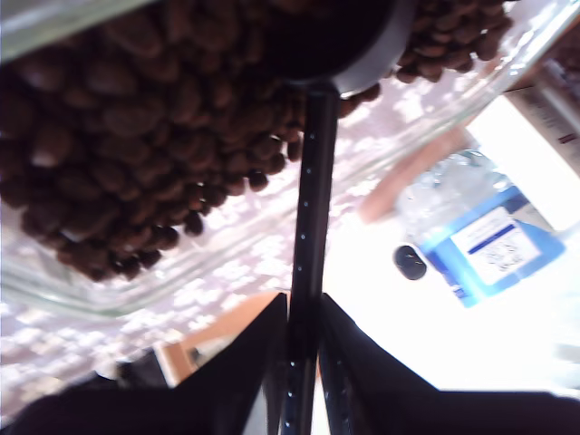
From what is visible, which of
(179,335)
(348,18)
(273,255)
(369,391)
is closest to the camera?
(369,391)

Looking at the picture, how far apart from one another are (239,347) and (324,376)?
0.028 m

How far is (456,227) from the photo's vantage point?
515 millimetres

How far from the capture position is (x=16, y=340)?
27.8 centimetres

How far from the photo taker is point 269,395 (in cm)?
9.3

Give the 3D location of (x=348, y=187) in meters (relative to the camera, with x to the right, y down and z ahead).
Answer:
(0.050, -0.031, 0.388)

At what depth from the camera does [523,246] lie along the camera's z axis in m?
0.488

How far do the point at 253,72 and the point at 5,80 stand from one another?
0.057 meters

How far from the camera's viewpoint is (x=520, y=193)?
19.86 inches

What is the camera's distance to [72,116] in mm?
83

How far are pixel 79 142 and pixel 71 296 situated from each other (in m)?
0.213

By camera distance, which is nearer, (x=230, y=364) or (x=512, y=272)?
(x=230, y=364)

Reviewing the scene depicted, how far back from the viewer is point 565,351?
531mm

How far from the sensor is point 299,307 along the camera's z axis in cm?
11.6

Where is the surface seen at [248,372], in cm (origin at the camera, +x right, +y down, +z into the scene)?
(-1.0, 3.1, 8.4)

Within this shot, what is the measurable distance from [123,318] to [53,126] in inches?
12.59

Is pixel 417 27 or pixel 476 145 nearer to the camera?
pixel 417 27

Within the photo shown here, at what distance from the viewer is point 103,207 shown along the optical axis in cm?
10.6

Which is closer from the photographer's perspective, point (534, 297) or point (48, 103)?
point (48, 103)

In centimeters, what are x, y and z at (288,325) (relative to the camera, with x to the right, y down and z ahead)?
(-0.2, 3.0, 11.6)

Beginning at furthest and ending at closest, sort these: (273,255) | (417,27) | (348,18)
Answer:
(273,255), (417,27), (348,18)

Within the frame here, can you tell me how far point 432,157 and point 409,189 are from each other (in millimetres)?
87

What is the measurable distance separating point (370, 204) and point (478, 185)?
14.0 centimetres
